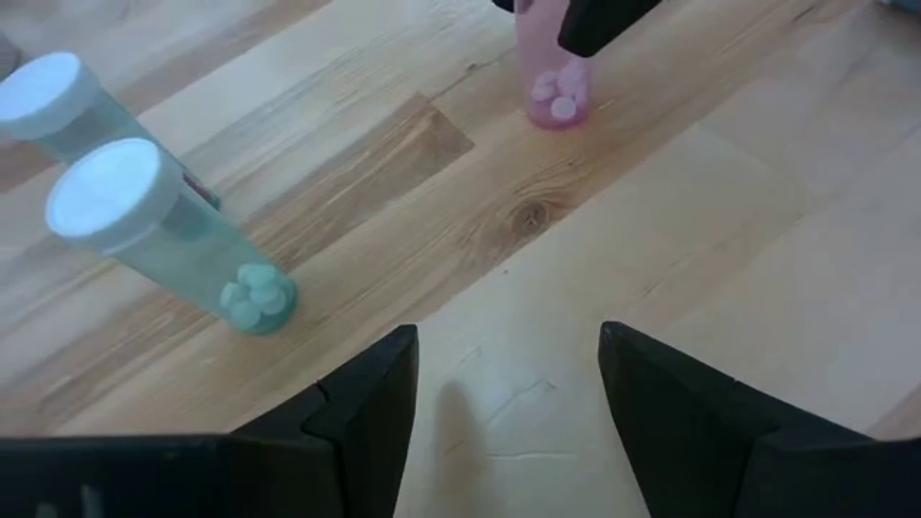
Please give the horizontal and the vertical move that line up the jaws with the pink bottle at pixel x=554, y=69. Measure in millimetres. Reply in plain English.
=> Correction is 18 millimeters right and 63 millimeters up.
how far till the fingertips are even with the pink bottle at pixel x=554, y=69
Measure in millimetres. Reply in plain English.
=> Estimated 62 millimeters.
